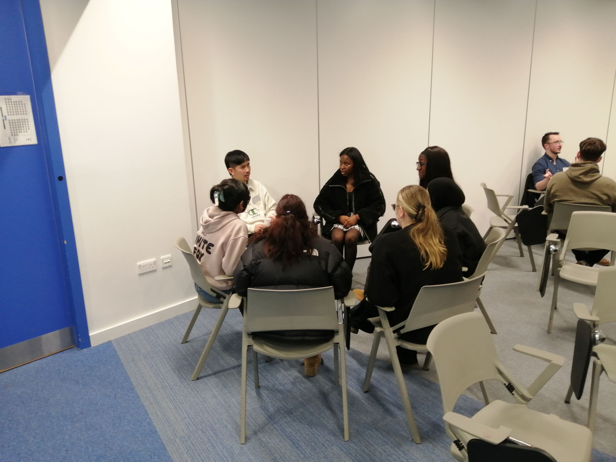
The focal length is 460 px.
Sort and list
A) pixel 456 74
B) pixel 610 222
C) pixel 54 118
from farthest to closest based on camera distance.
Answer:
pixel 456 74
pixel 610 222
pixel 54 118

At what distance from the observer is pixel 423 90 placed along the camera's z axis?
15.9 ft

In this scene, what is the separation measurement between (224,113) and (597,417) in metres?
3.30

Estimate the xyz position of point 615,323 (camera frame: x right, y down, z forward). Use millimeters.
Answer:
(2241, 674, 3326)

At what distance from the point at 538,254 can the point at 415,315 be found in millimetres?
3504

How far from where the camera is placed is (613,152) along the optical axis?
610 centimetres

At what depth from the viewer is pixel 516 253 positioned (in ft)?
16.7

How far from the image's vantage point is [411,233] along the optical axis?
227cm

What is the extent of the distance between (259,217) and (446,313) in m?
1.97

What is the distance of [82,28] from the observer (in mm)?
2809

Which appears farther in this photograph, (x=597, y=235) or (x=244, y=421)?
(x=597, y=235)

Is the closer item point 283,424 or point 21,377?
point 283,424

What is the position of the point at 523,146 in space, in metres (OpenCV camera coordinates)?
(2.61, -1.02, 5.52)

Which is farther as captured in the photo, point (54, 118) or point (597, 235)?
point (597, 235)

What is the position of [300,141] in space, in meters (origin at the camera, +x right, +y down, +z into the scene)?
(-0.07, -0.86, 4.36)

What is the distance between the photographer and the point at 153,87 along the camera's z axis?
10.5 ft

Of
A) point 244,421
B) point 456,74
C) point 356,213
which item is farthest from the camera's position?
point 456,74

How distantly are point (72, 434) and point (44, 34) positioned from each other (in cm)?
224

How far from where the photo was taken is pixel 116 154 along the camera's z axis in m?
3.06

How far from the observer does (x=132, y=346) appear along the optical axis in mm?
3148

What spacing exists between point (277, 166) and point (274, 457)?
8.89 feet

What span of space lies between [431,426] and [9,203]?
2.71 meters

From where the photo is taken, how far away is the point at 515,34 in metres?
5.13
